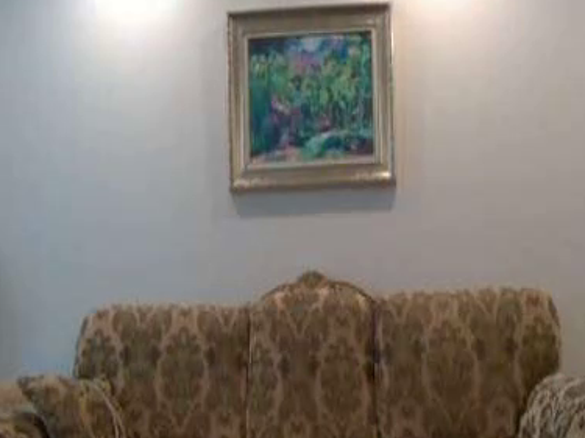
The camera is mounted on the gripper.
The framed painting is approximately 76 cm in width.
